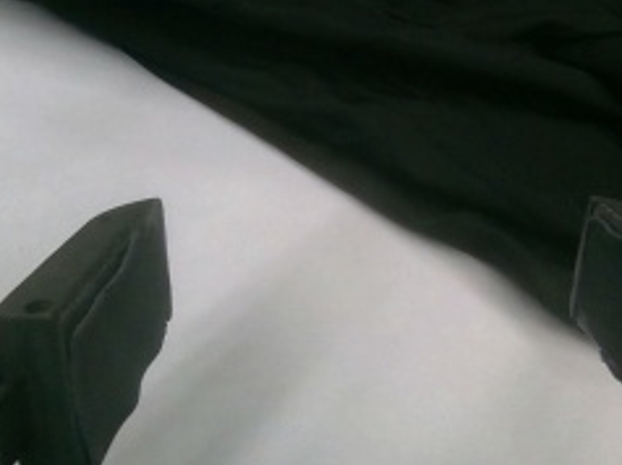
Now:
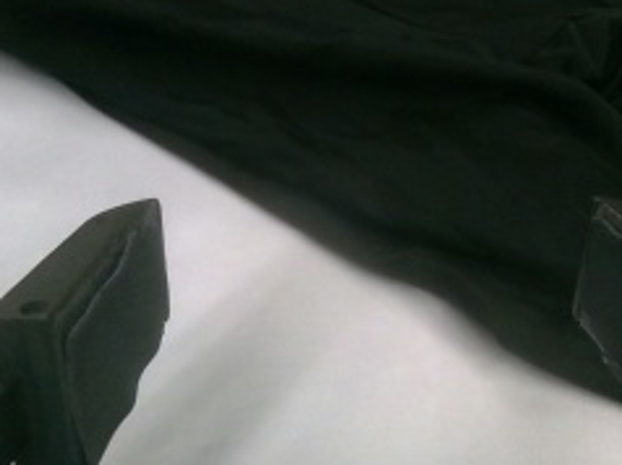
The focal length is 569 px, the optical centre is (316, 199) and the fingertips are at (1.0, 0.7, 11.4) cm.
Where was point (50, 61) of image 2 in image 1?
[109, 29]
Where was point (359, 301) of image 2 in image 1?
[403, 265]
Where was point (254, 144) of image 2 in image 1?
[306, 112]
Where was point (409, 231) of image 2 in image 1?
[455, 198]
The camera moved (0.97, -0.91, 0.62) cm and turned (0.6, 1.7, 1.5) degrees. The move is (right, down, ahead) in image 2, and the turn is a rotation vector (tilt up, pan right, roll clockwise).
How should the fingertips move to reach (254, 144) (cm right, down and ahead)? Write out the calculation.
Match in image 1: (306, 112)
Lens distortion: small
With the camera's turn undone = (306, 112) rotated by (-0.6, -1.7, -1.5) degrees = (287, 119)
Parallax in x = 287 - 254 = 33 px
Pixels from centre = 287 - 316 = -29 px
Depth = (focal length × move right - pixels from centre × move ahead) / parallax = (569 × 0.97 - (-29) × 0.62) / 33 = (551.93 - (-17.98)) / 33 = 569.91 / 33 = 17.3 cm
Right of the camera = (x - centre x) × depth / focal length = (254 - 316) × 17.3 / 569 = -1.9 cm
Down from the camera = (y - centre y) × depth / focal length = (144 - 199) × 17.3 / 569 = -1.7 cm
Offset = (right, down, depth) - fingertips = (-1.9, -1.7, 17.3) - (1.0, 0.7, 11.4) = (-2.9, -2.4, 5.9) cm
Between the fingers? no
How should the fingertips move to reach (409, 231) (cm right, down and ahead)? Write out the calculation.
Match in image 1: (455, 198)
Lens distortion: small
With the camera's turn undone = (455, 198) rotated by (-0.6, -1.7, -1.5) degrees = (437, 201)
Parallax in y = 201 - 231 = -30 px
Pixels from centre = 201 - 199 = 2 px
Depth = (focal length × move down - pixels from centre × move ahead) / parallax = (569 × (-0.91) - 2 × 0.62) / (-30) = (-517.79 - 1.24) / (-30) = -519.03 / (-30) = 17.3 cm
Right of the camera = (x - centre x) × depth / focal length = (409 - 316) × 17.3 / 569 = 2.8 cm
Down from the camera = (y - centre y) × depth / focal length = (231 - 199) × 17.3 / 569 = 1.0 cm
Offset = (right, down, depth) - fingertips = (2.8, 1.0, 17.3) - (1.0, 0.7, 11.4) = (1.8, 0.3, 5.9) cm
Between the fingers? no
